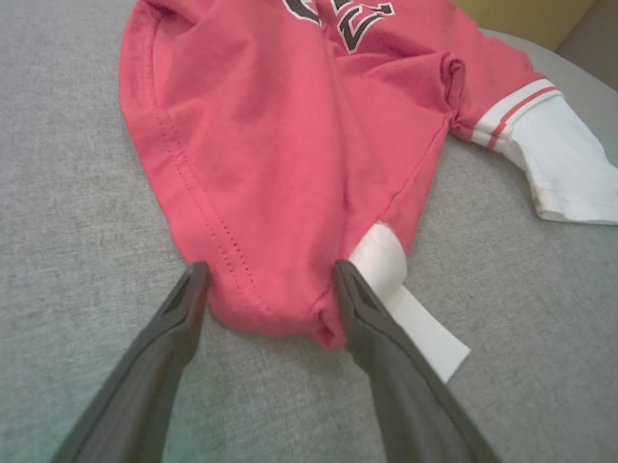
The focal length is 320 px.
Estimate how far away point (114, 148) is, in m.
0.132
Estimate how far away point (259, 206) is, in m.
0.116
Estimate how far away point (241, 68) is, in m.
0.138
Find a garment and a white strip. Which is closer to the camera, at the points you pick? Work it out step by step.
Garment: at (297, 98), depth ≈ 14.3 cm
White strip: at (376, 258), depth ≈ 11.1 cm
Compare the depths: 11.1 < 14.3
Closer: white strip
